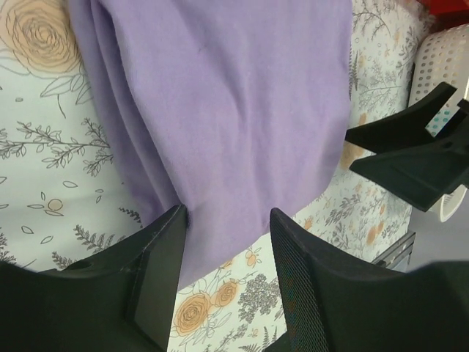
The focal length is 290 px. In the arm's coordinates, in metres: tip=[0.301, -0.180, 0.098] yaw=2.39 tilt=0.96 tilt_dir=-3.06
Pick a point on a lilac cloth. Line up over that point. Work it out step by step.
Lilac cloth: at (222, 102)
Where the gripper would land: (179, 196)
Offset right in the image ≈ 0.039 m
Offset up in the image ≈ 0.057 m
Image right, in the arm's axes = (cos(yaw), sin(yaw)) = (cos(2.39), sin(2.39)) = (-0.731, 0.683)
Image up, in the arm's axes = (-sin(yaw), cos(yaw)) = (-0.683, -0.731)
Move = offset right × image right + offset up × image up = 0.039 × (-0.731, 0.683) + 0.057 × (-0.683, -0.731) = (-0.067, -0.015) m
Goal = tip + move = (0.301, -0.180) + (-0.067, -0.015) = (0.234, -0.195) m
Length of the move = √((-0.067)² + (-0.015)²) = 0.069 m
Lined up to begin with (within 0.02 m)? 0.069 ≥ 0.02, so no
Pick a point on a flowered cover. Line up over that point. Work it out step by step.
Flowered cover: at (67, 208)
Where the gripper would land: (179, 196)
Offset right in the image ≈ -0.055 m
Offset up in the image ≈ -0.006 m
Image right, in the arm's axes = (cos(yaw), sin(yaw)) = (cos(2.39), sin(2.39)) = (-0.731, 0.683)
Image up, in the arm's axes = (-sin(yaw), cos(yaw)) = (-0.683, -0.731)
Move = offset right × image right + offset up × image up = -0.055 × (-0.731, 0.683) + (-0.006) × (-0.683, -0.731) = (0.044, -0.033) m
Goal = tip + move = (0.301, -0.180) + (0.044, -0.033) = (0.345, -0.213) m
Length of the move = √(0.044² + (-0.033)²) = 0.055 m
Lined up to begin with (within 0.02 m)? 0.055 ≥ 0.02, so no
